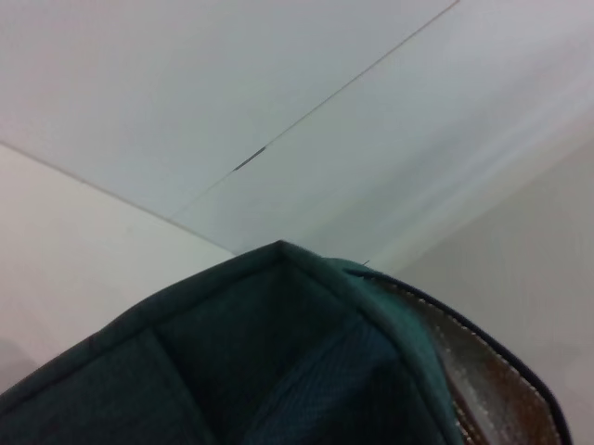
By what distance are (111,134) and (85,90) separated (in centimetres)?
6.1

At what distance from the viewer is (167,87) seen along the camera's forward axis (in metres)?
0.472

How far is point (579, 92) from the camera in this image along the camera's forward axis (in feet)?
3.754

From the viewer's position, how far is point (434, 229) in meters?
1.462

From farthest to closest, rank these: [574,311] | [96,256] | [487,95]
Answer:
[574,311] > [487,95] > [96,256]

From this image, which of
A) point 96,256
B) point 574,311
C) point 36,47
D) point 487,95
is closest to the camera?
point 36,47

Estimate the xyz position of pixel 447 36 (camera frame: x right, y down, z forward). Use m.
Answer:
(0.182, -0.219, 0.662)

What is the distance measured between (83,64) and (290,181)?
1.223 ft

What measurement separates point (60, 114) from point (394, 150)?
0.541 metres

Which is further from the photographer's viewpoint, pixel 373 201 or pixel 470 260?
pixel 470 260

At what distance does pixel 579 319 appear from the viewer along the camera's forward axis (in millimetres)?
1588

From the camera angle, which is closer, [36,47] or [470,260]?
[36,47]

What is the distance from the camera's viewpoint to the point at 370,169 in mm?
868

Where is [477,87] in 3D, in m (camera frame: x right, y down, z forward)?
(0.273, -0.202, 0.836)

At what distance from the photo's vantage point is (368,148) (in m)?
0.798

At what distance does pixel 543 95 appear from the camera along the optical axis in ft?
3.414

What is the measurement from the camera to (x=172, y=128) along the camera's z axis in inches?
20.47

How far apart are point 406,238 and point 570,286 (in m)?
0.576

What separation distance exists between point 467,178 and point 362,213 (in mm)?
325

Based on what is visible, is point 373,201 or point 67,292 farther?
point 373,201

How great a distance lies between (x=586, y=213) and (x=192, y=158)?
1404 millimetres

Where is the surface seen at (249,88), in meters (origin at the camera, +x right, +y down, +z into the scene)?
(-0.039, -0.129, 0.533)

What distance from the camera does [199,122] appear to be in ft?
1.756
